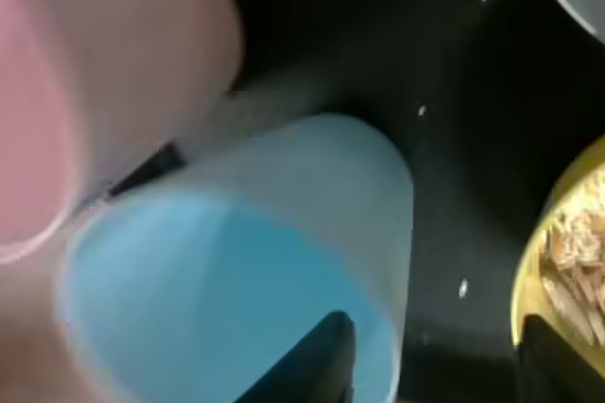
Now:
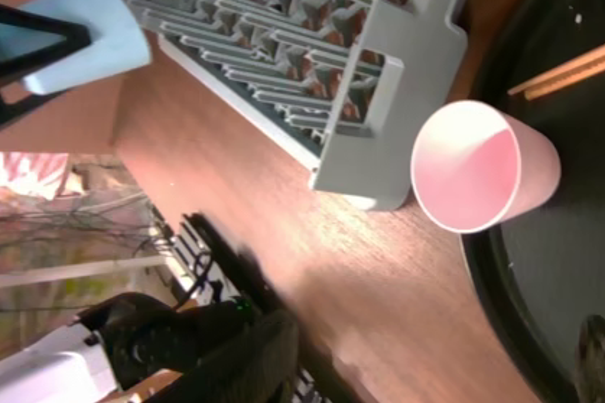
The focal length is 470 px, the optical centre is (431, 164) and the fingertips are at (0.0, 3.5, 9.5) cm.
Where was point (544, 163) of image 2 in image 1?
[173, 6]
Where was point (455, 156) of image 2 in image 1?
out of view
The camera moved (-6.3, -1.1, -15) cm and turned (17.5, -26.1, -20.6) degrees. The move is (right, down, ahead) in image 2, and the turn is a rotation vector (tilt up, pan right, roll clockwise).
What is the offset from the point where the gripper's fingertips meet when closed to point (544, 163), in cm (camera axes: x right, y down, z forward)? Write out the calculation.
In image 1: (173, 6)
Lens distortion: small
Without the rotation = (173, 6) rotated by (-17.5, 26.1, 20.6) degrees = (449, 131)
Disparity in x = 449 - 544 = -95 px
Pixels from centre = 449 - 431 = 18 px
Depth = (focal length · move right - pixels from centre · move ahead) / disparity = (470 · (-6.3) - 18 · (-15)) / (-95) = (-2961 - (-270)) / (-95) = -2691 / (-95) = 28.3 cm
Right of the camera = (x - centre x) · depth / focal length = (544 - 431) · 28.3 / 470 = 6.8 cm
Down from the camera = (y - centre y) · depth / focal length = (163 - 164) · 28.3 / 470 = -0.1 cm
Offset = (right, down, depth) - fingertips = (6.8, -0.1, 28.3) - (0.0, 3.5, 9.5) = (6.8, -3.6, 18.8) cm
Would the fingertips close on that exact spot? no
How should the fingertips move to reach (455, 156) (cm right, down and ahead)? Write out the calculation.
In image 1: out of view, so can't triangulate
Depth by eye ≈ 30.8 cm
Right of the camera = (x - centre x) · depth / focal length = (455 - 431) · 30.8 / 470 = 1.6 cm
Down from the camera = (y - centre y) · depth / focal length = (156 - 164) · 30.8 / 470 = -0.5 cm
Offset = (right, down, depth) - fingertips = (1.6, -0.5, 30.8) - (0.0, 3.5, 9.5) = (1.6, -4.0, 21.3) cm
Would the fingertips close on that exact spot? no
